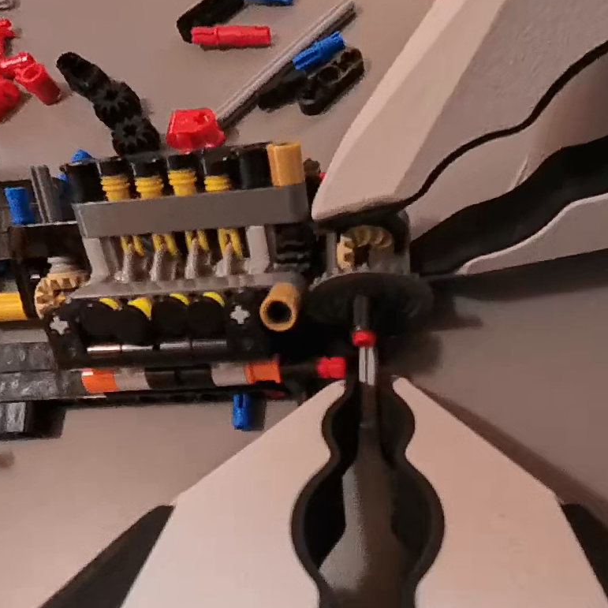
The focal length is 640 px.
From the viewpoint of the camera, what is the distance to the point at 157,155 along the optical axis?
158 millimetres

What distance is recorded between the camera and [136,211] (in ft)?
0.511

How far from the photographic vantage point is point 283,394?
0.514 feet

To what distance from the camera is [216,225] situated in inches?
6.10

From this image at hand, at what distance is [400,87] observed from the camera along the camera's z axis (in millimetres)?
126

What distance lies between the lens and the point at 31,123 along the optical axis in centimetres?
22.4

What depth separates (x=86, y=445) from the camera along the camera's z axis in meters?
0.166

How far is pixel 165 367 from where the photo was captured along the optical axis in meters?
0.153

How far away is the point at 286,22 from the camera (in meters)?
0.221
